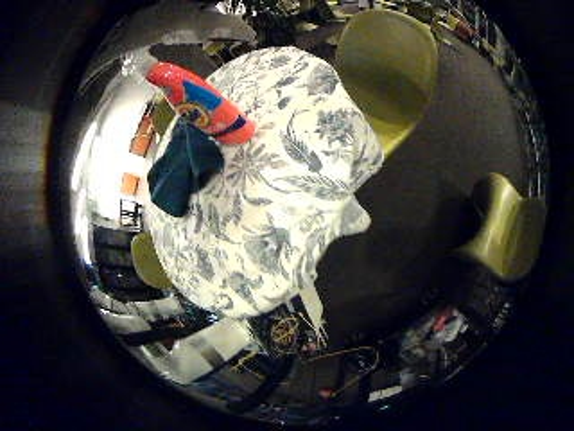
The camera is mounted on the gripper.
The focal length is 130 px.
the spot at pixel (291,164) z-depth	22 centimetres
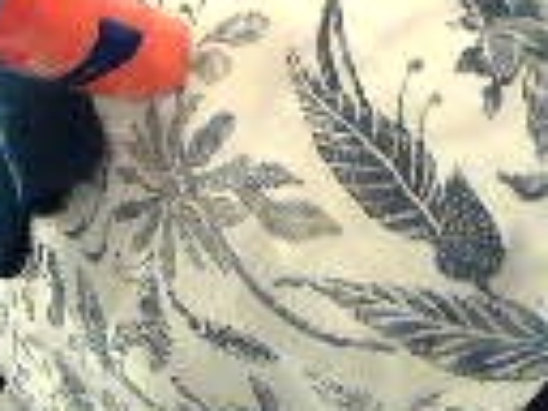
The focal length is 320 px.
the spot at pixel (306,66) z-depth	12 centimetres
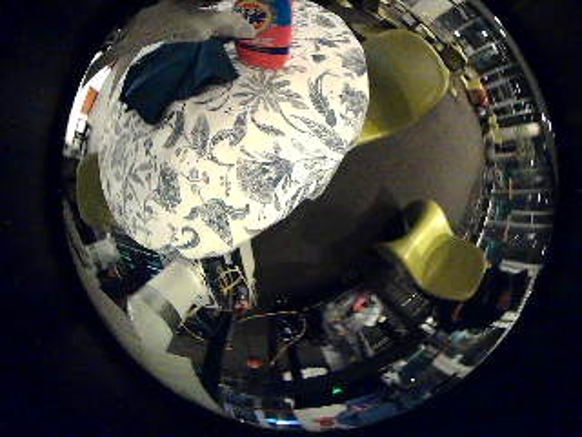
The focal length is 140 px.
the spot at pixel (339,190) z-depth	108 centimetres
